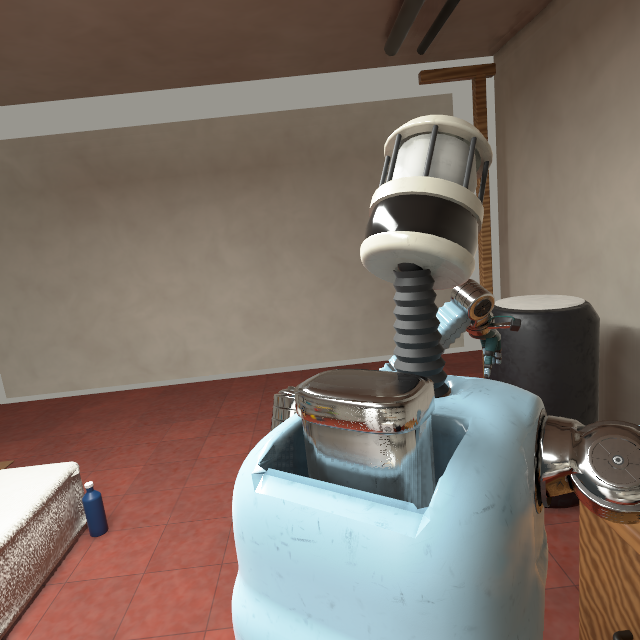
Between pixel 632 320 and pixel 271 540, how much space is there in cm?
252.7

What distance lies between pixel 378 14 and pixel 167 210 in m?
2.811

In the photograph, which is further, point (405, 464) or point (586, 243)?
point (586, 243)

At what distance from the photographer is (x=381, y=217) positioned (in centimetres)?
54.0

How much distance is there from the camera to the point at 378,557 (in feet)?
1.201

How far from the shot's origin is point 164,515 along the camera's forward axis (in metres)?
2.466

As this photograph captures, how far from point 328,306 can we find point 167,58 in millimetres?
2694

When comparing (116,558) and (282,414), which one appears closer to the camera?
(282,414)

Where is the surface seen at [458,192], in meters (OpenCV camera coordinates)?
(0.158, -0.146, 0.523)

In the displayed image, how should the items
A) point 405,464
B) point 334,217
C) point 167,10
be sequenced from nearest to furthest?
point 405,464 → point 167,10 → point 334,217

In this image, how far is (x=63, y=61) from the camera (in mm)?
2826

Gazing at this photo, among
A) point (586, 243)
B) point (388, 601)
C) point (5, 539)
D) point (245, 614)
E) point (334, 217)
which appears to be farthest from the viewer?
point (334, 217)

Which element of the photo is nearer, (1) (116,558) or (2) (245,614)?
(2) (245,614)

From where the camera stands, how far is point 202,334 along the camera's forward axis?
488.3 centimetres

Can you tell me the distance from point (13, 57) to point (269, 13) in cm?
155.1

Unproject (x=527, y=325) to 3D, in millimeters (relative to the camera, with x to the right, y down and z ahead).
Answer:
(931, 25, 2050)

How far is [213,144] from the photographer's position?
4.527m

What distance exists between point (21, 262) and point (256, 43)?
3.407 m

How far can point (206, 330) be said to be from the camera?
4.876 metres

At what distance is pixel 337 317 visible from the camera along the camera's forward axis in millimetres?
4903

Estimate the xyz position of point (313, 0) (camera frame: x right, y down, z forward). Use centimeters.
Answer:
(-3.4, -168.6, 241.0)

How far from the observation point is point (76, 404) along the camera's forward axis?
447.7cm

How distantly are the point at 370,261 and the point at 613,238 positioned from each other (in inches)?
94.06
